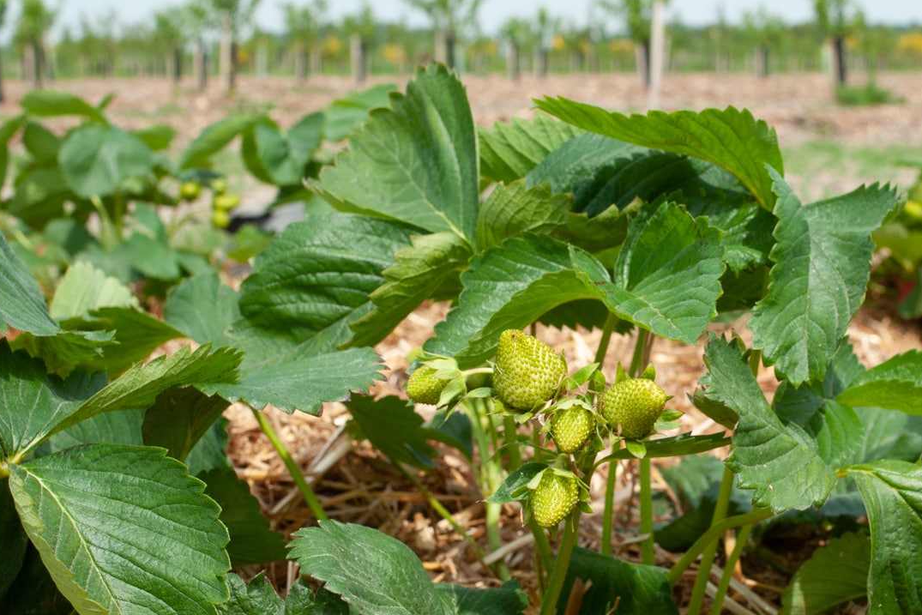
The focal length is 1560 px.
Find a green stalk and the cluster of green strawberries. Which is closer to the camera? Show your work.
Green stalk: at (699, 580), depth ≈ 55.1 cm
Cluster of green strawberries: at (557, 410), depth ≈ 44.7 cm
Comparison: 44.7 < 55.1
Closer to the camera: cluster of green strawberries
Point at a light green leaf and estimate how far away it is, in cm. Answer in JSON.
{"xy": [140, 576], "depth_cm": 44.2}
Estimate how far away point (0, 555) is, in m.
0.515
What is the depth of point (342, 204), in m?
0.560
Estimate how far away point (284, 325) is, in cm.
54.3
